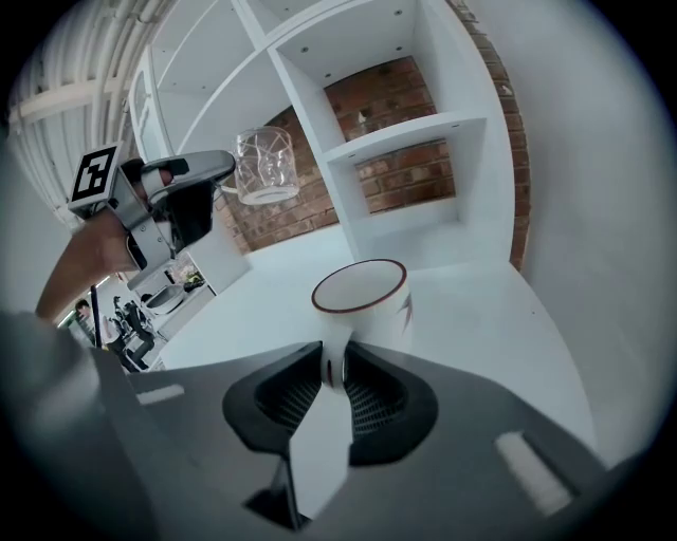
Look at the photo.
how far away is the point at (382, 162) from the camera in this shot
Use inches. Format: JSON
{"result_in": 18.0}
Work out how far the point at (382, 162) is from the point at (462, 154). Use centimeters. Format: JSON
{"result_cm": 26.3}
